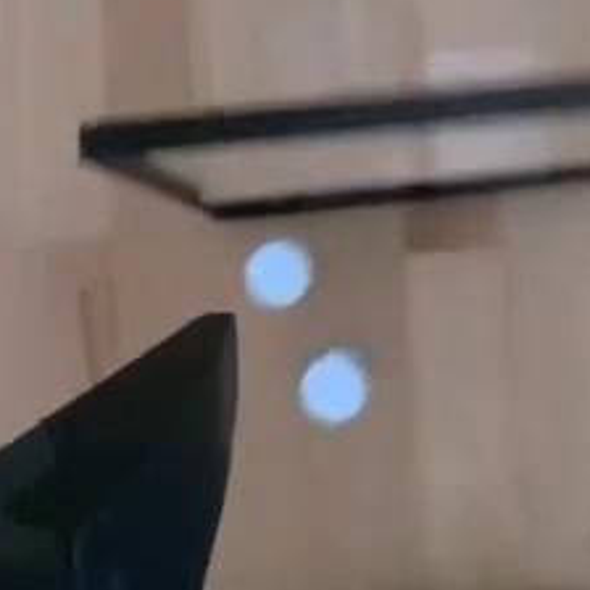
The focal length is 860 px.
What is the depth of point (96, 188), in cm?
41.7
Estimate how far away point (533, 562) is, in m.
0.388
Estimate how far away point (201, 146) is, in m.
0.227
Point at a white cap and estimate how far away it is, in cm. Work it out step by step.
Position in the image: (335, 375)
Endpoints: (326, 353), (342, 422)
Size in the image = √((342 − 326)² + (422 − 353)²) = 71 px
Real size ≈ 2.8 cm
Distance = focal length × real size / size in the image = 860 × 2.8 / 71 = 33.9 cm
